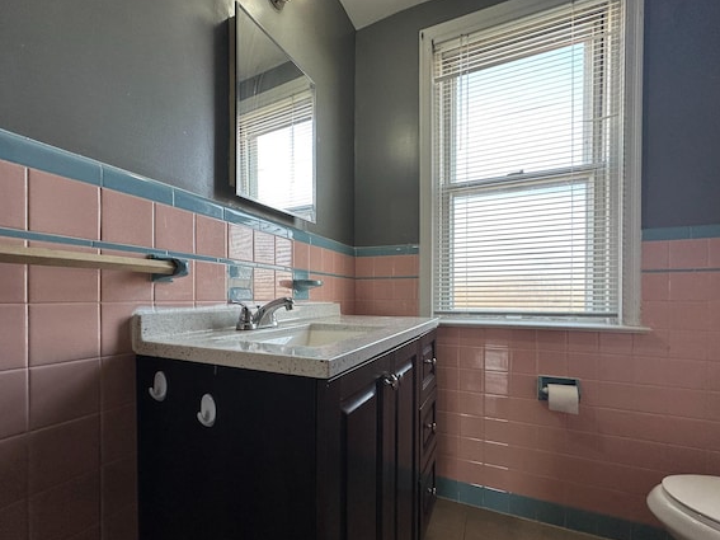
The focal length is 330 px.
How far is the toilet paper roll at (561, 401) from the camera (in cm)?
142.5
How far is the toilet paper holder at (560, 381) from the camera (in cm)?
151.2
